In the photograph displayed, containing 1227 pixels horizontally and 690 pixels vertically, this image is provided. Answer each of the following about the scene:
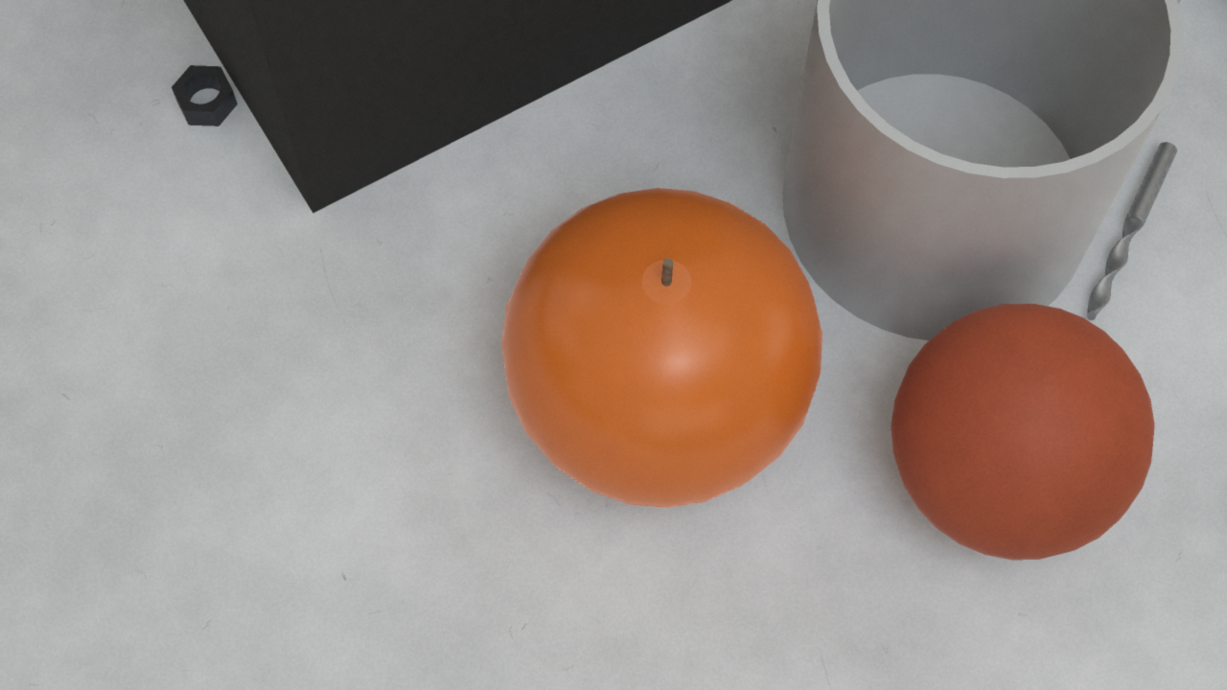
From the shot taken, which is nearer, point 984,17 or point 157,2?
point 984,17

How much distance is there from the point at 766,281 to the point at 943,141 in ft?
0.396

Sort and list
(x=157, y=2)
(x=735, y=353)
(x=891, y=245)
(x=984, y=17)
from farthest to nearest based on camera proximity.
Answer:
(x=157, y=2), (x=984, y=17), (x=891, y=245), (x=735, y=353)

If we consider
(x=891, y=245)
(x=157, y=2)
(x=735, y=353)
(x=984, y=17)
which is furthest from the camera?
(x=157, y=2)

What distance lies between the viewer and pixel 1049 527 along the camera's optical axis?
44.6 centimetres

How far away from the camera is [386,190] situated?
0.537m

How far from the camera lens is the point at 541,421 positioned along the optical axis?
0.453 metres

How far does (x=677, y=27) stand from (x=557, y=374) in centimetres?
16.2

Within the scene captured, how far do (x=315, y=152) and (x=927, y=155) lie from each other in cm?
17.5

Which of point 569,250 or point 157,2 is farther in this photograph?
point 157,2

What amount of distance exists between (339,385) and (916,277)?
16.4 cm

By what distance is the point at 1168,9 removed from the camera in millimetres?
452

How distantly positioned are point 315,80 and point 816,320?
146 mm

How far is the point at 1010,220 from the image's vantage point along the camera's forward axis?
451mm

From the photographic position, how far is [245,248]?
528 mm

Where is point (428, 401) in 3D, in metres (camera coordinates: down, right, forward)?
(0.016, -0.052, 0.509)

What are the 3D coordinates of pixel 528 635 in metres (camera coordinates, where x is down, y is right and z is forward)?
(0.077, -0.023, 0.481)

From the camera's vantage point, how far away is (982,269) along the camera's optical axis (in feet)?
1.561

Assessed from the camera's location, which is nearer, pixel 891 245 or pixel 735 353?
pixel 735 353

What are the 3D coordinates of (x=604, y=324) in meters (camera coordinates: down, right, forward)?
(-0.005, -0.002, 0.437)

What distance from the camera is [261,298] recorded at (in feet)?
1.711

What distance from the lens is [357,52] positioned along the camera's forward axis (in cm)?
47.8

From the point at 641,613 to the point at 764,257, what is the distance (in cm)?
10.4
